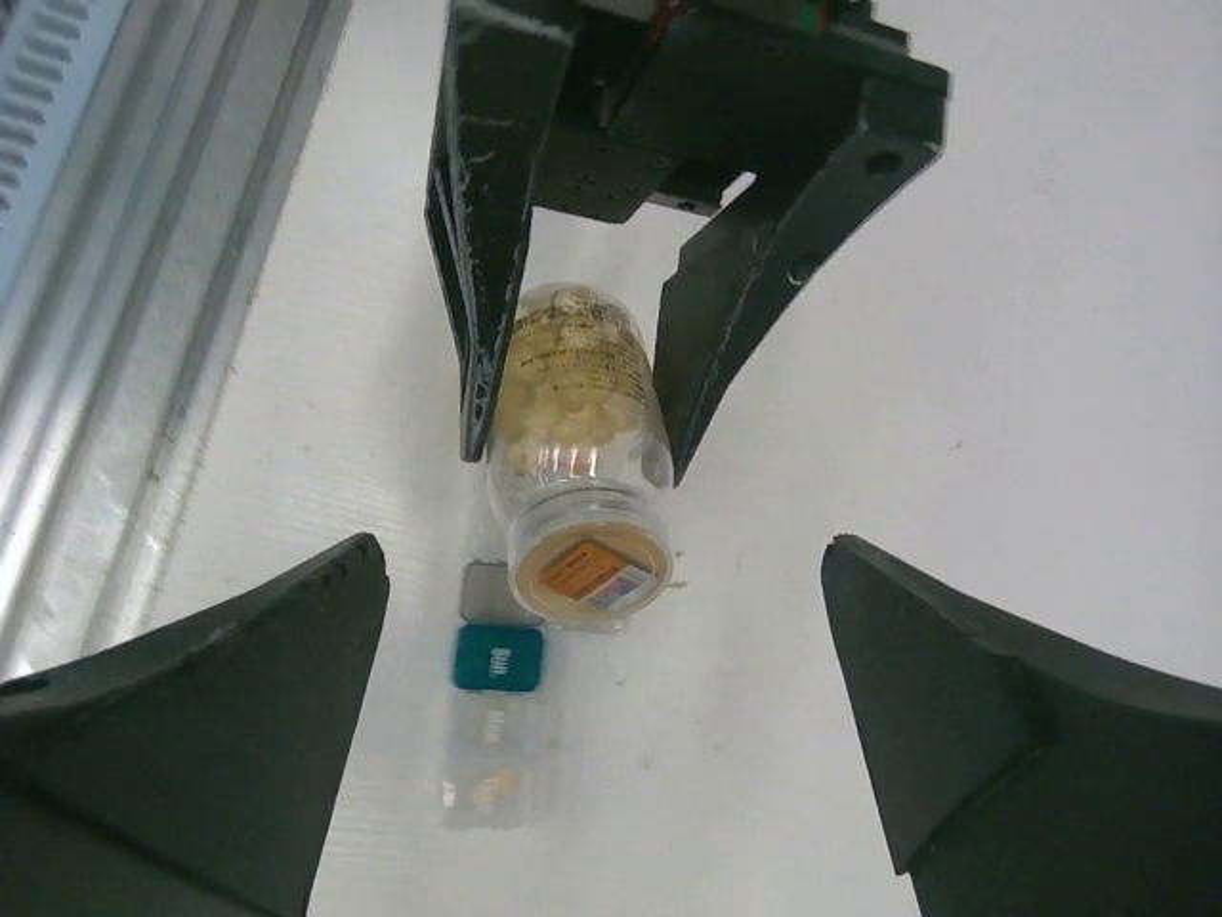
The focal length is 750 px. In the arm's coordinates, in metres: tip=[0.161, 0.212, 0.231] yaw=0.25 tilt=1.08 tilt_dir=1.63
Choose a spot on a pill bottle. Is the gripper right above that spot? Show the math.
Pill bottle: pixel (579, 453)
Going straight down, the gripper lands at: (574, 556)
Gap right in the image: about 0.003 m
Gap up in the image: about 0.024 m
Image right, in the arm's axes = (cos(yaw), sin(yaw)) = (cos(0.25), sin(0.25)) = (0.969, 0.247)
Image up, in the arm's axes = (-sin(yaw), cos(yaw)) = (-0.247, 0.969)
Move = gap right * image right + gap up * image up = 0.003 * (0.969, 0.247) + 0.024 * (-0.247, 0.969) = (-0.003, 0.024) m
Goal = tip + move = (0.161, 0.212) + (-0.003, 0.024) = (0.158, 0.236) m
Distance to move = sqrt((-0.003)^2 + 0.024^2) = 0.024 m
Lined up (within 0.02 m)? 0.024 >= 0.02, so no
